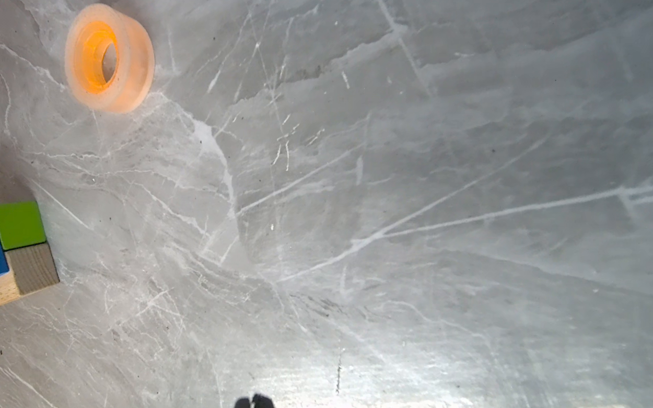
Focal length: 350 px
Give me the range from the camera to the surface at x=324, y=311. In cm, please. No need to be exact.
17
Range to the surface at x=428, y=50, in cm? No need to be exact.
15
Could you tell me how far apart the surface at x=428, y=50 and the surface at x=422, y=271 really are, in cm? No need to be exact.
8
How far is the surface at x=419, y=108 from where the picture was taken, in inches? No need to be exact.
6
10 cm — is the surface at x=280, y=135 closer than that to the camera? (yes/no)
No.
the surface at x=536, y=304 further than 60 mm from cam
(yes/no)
Yes.
